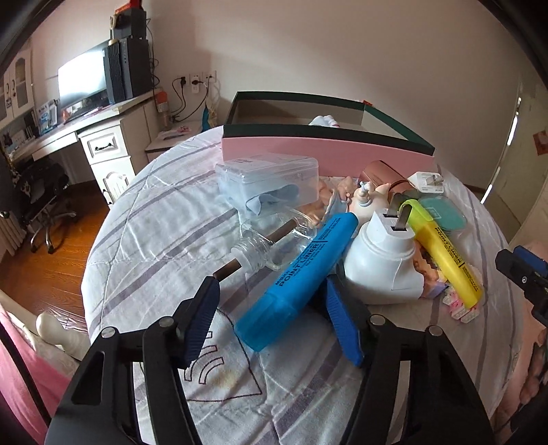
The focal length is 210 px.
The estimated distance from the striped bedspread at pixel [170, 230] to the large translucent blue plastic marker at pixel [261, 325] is eleven centimetres.
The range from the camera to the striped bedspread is sixteen centimetres.
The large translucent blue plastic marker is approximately two centimetres in width.
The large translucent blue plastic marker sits nine centimetres from the camera.
